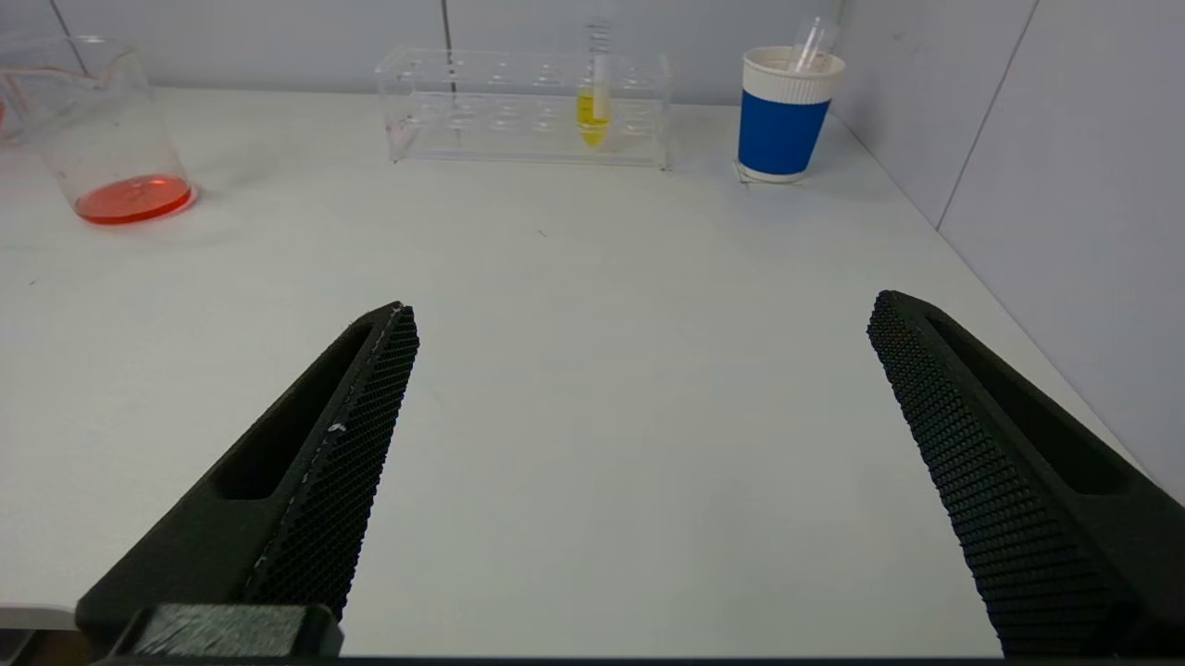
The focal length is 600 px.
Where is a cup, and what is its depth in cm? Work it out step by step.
Location: (788, 95)
Opposite edges: (785, 182), (795, 47)
Span in pixels = √((795 − 785)² + (182 − 47)²) = 135 px
True span ≈ 11.0 cm
Distance = focal length × true span / span in pixels = 600 × 11.0 / 135 = 48.9 cm
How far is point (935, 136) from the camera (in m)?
0.454
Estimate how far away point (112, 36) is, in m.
0.623
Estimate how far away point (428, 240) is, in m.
0.413
